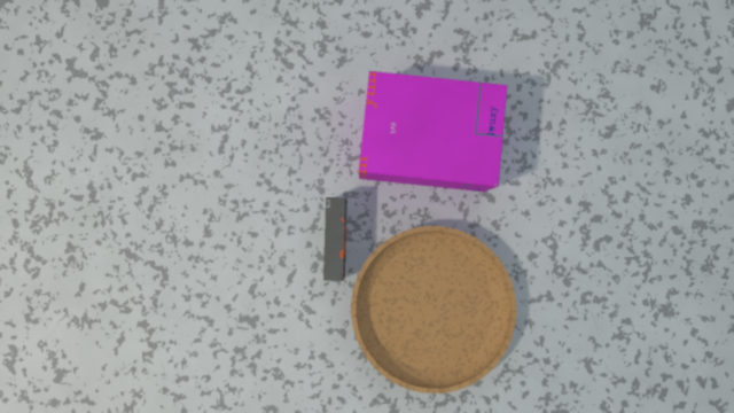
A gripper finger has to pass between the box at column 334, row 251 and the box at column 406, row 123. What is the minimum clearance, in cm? 2.2 cm
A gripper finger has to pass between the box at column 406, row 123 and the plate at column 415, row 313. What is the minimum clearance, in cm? 3.5 cm
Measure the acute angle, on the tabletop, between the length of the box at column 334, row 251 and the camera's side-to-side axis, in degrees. 88°
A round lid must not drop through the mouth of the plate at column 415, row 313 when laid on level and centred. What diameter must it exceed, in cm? 13.2 cm
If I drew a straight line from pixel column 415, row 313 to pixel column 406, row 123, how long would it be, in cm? 16.4 cm
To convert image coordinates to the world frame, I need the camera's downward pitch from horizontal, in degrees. 86°
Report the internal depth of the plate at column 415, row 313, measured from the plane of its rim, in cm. 1.3 cm
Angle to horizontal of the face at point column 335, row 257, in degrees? 0°
